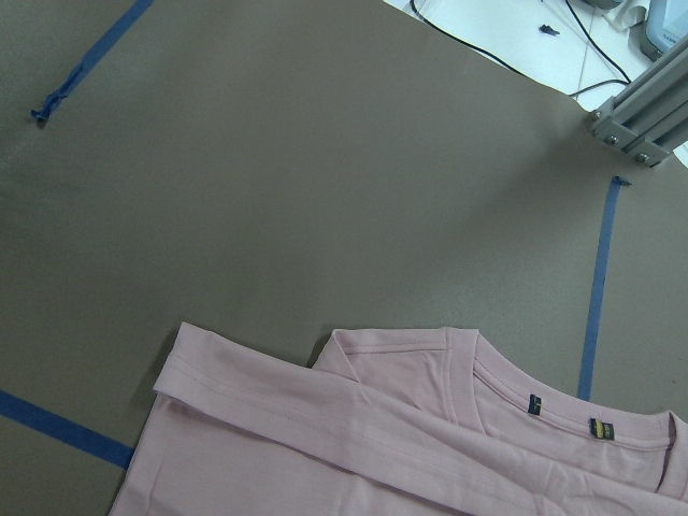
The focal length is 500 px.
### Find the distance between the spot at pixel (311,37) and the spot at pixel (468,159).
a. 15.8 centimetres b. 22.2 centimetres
a.

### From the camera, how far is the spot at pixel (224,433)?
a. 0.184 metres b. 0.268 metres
b.

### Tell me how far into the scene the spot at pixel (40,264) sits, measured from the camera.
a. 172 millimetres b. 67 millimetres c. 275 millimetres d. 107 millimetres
c.

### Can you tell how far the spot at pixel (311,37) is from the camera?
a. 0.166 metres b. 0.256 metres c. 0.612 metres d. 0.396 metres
d.

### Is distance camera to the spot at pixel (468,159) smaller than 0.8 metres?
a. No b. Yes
b.

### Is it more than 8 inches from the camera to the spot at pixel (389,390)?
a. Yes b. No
a.

